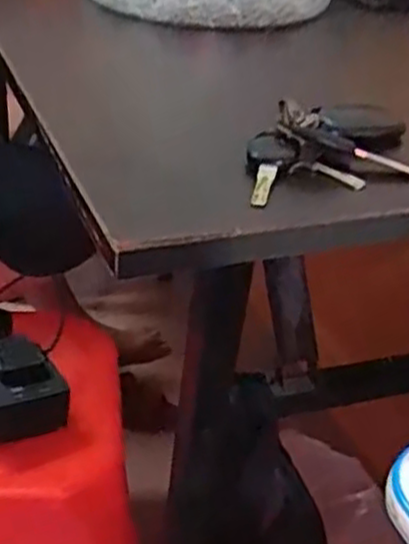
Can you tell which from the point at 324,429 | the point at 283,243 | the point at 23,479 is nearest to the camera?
the point at 283,243

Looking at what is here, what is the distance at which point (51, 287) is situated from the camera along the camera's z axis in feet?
3.235

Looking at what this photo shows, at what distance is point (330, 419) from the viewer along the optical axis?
939mm

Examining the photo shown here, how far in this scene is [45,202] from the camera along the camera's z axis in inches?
32.28

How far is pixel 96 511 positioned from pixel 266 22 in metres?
0.425

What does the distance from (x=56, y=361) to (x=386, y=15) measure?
428 millimetres

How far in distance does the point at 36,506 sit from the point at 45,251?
36.7cm

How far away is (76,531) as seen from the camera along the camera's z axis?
595mm

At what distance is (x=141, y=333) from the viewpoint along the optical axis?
4.806 feet

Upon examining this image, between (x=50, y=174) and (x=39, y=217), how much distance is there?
51 millimetres

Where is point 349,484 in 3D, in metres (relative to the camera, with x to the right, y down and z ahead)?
(0.172, 0.253, 0.884)

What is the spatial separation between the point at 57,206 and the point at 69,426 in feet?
0.937

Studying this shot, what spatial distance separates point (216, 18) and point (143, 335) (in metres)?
0.888

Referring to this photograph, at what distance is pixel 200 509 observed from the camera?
65.4 centimetres

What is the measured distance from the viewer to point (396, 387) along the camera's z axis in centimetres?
66.0

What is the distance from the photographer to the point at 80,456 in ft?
1.996

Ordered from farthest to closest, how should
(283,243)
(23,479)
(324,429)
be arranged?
(324,429)
(23,479)
(283,243)

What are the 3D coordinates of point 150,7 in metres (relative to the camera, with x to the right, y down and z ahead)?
(-0.047, -0.216, 0.673)

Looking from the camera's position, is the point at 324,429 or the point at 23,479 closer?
the point at 23,479

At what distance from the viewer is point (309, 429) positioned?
3.088 ft

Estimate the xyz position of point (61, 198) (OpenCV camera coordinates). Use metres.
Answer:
(-0.154, -0.076, 0.822)
